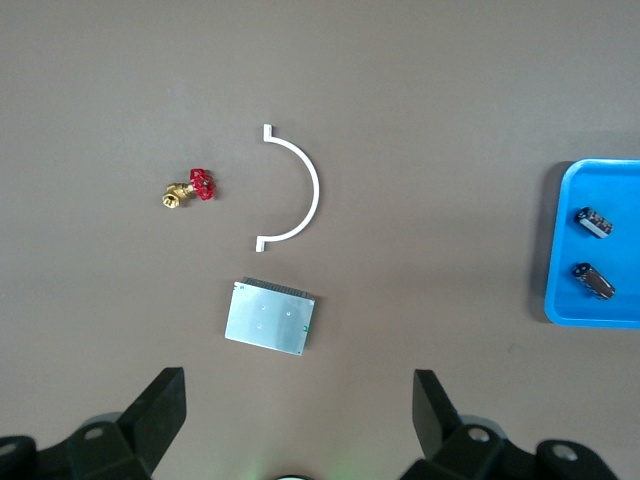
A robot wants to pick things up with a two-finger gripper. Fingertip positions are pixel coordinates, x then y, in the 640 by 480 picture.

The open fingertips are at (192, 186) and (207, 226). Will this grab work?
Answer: No

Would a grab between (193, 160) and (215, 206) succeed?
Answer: Yes

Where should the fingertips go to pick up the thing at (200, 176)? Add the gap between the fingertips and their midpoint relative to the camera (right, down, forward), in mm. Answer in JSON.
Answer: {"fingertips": [[196, 163], [213, 203]], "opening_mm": 67, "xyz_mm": [-187, -95, 610]}

